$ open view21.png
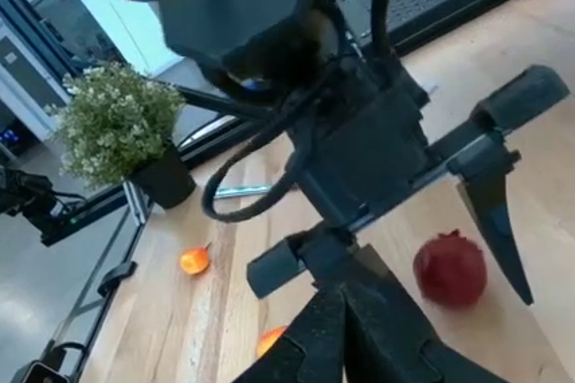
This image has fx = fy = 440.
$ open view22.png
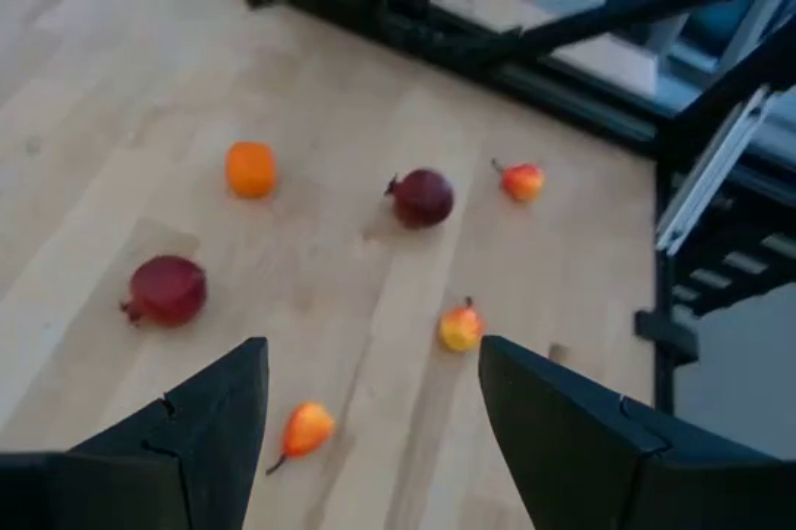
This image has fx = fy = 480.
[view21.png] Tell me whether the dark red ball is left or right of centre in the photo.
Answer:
Right
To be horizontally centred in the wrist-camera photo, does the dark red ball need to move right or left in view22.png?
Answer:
Right
